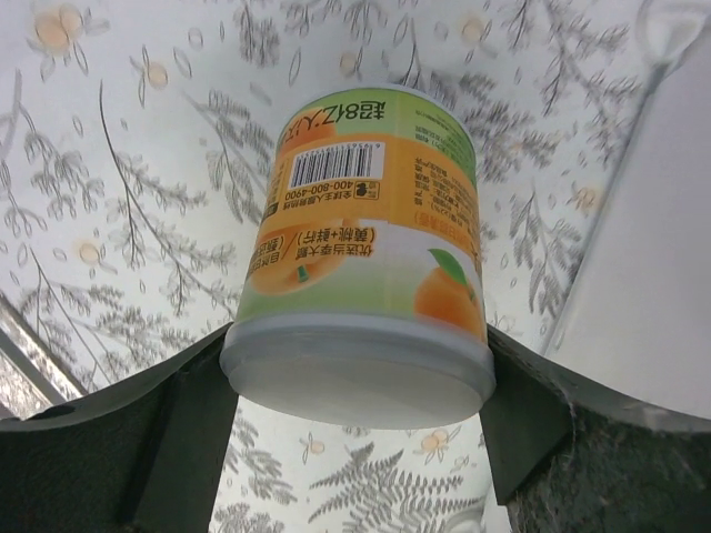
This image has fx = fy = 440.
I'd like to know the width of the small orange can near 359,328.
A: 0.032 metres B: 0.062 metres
B: 0.062 metres
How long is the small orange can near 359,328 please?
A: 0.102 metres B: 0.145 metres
A: 0.102 metres
